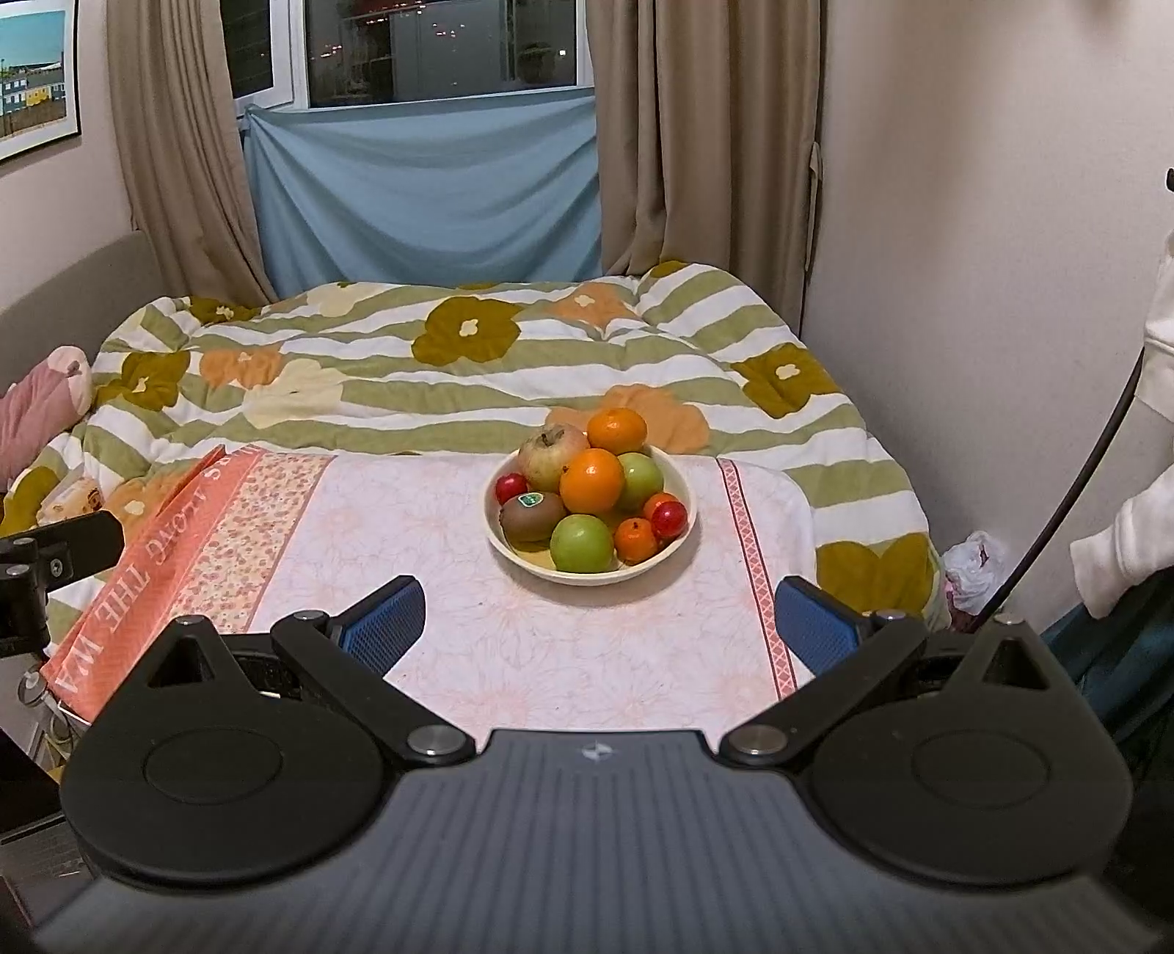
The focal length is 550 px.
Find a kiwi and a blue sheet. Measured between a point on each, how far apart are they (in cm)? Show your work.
Kiwi: at (532, 518), depth ≈ 47.0 cm
Blue sheet: at (446, 194), depth ≈ 150.6 cm
Gap across the image ≈ 94.3 cm
Depth gap = 150.6 - 47.0 = 103.6 cm
Total distance = √(gap across the image² + depth gap²) = √(94.3² + 103.6²) = 140.1 cm
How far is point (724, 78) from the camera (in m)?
1.130
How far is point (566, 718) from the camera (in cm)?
35.9
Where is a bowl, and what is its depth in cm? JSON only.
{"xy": [536, 561], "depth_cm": 47.0}
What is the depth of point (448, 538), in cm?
50.1
